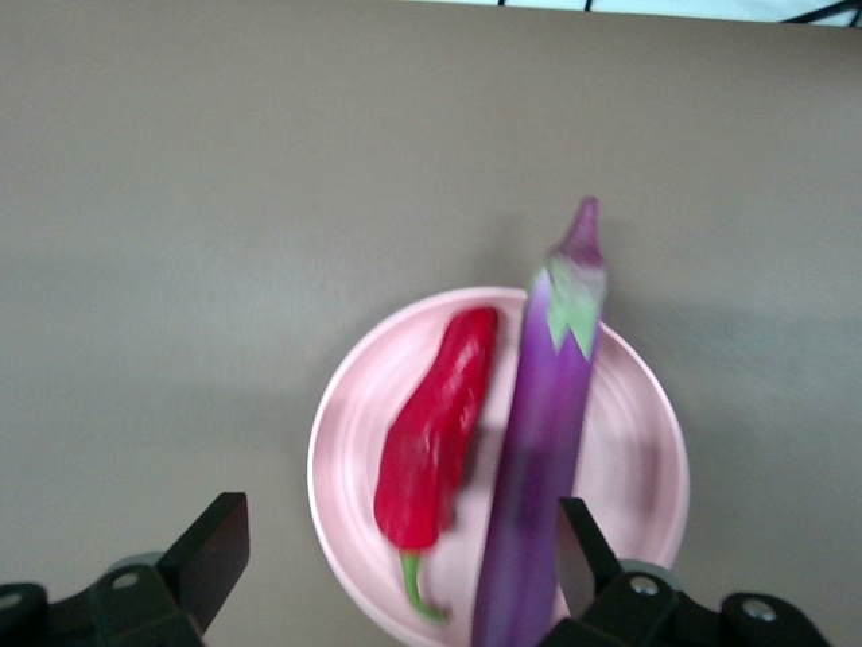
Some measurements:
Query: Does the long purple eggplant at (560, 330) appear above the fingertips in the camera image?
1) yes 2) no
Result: 1
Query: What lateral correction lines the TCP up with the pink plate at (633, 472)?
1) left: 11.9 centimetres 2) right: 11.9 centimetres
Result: 2
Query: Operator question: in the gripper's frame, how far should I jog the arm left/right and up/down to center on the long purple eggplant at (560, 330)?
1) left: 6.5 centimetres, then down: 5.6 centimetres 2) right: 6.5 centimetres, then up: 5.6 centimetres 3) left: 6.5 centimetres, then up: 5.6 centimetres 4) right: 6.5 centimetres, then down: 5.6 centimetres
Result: 2
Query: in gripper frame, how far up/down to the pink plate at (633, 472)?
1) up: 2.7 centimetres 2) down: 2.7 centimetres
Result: 2
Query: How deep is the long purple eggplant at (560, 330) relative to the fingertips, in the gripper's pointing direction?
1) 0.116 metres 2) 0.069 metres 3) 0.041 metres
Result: 2
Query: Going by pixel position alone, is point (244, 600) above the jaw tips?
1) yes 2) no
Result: 2
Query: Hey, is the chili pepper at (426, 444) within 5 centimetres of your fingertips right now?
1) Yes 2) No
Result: 2
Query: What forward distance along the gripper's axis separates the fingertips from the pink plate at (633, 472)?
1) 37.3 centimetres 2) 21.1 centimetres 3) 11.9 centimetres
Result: 3
